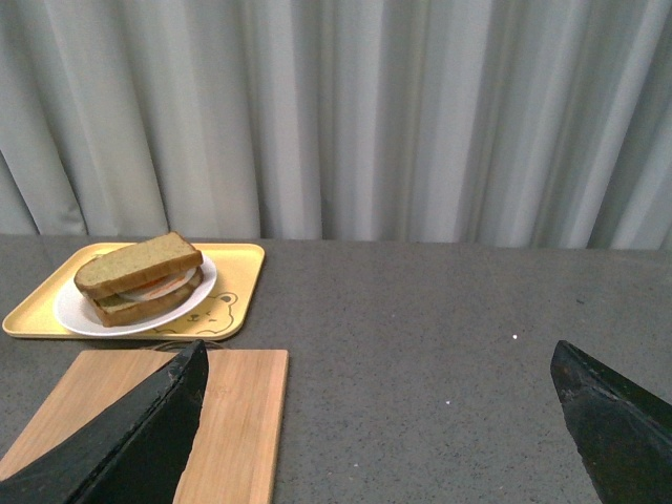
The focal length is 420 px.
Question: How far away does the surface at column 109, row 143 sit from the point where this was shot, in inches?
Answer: ~25.2 in

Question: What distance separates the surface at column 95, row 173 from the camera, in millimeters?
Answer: ~691 mm

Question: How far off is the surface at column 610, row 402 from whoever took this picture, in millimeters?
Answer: ~80 mm

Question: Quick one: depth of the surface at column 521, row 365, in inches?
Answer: ~18.8 in

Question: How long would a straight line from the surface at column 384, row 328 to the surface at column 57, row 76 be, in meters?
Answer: ~0.602 m

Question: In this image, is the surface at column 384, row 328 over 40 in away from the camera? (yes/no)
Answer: no

